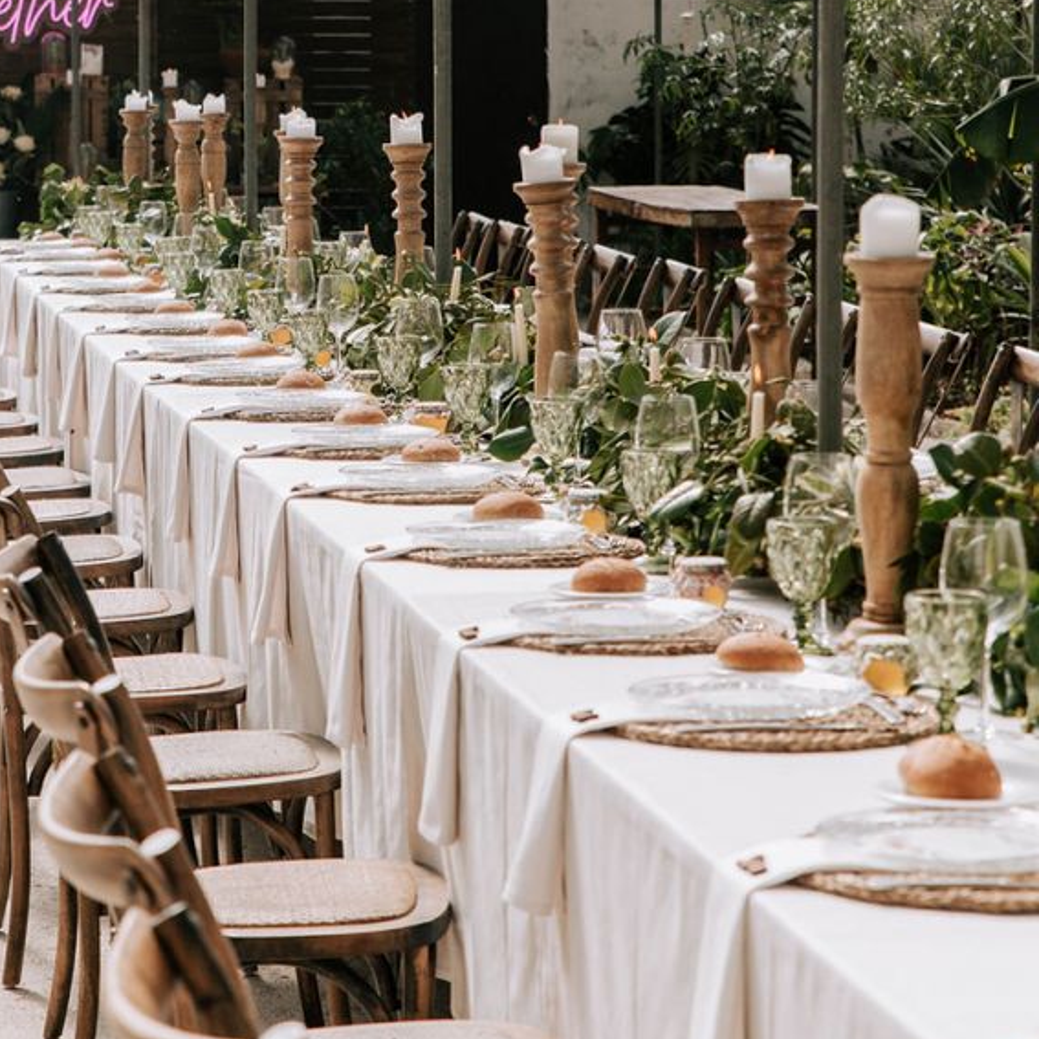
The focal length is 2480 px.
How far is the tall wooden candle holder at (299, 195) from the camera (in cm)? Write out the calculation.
Edge pixels: (299, 137), (292, 257)
Physical size ≈ 34.6 cm
Size in pixels = sqrt((299 - 292)^2 + (257 - 137)^2) = 120 px
Depth = focal length * physical size / size in pixels = 2480 * 34.6 / 120 = 715.1 cm
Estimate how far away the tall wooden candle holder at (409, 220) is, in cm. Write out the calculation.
Edge pixels: (393, 141), (404, 278)
Physical size ≈ 33.8 cm
Size in pixels = sqrt((404 - 393)^2 + (278 - 141)^2) = 137 px
Depth = focal length * physical size / size in pixels = 2480 * 33.8 / 137 = 611.9 cm
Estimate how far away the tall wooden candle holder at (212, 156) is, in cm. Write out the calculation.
Edge pixels: (214, 112), (213, 212)
Physical size ≈ 35.9 cm
Size in pixels = sqrt((214 - 213)^2 + (212 - 112)^2) = 100 px
Depth = focal length * physical size / size in pixels = 2480 * 35.9 / 100 = 890.3 cm
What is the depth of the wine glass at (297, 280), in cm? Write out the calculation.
Edge pixels: (300, 255), (300, 312)
Physical size ≈ 14.3 cm
Size in pixels = 312 - 255 = 57 px
Depth = focal length * physical size / size in pixels = 2480 * 14.3 / 57 = 622.2 cm
